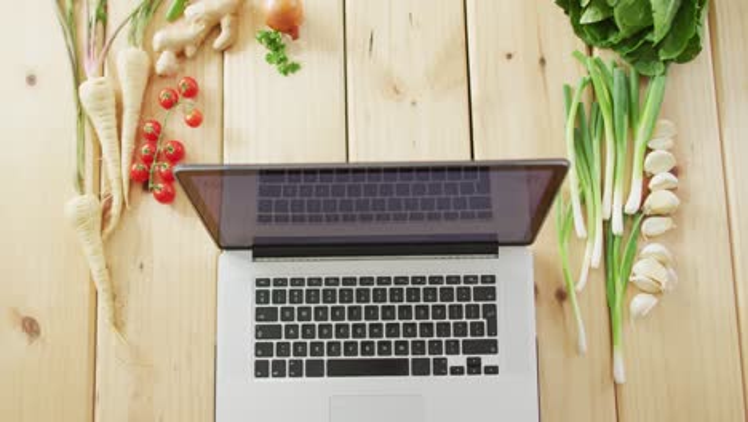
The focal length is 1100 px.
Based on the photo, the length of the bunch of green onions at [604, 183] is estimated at 0.37 meters.
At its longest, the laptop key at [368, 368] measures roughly 0.09 meters.
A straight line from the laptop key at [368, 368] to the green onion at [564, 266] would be 0.26 meters long.
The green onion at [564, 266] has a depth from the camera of 1.26 meters.
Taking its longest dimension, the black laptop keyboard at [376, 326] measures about 0.27 meters.
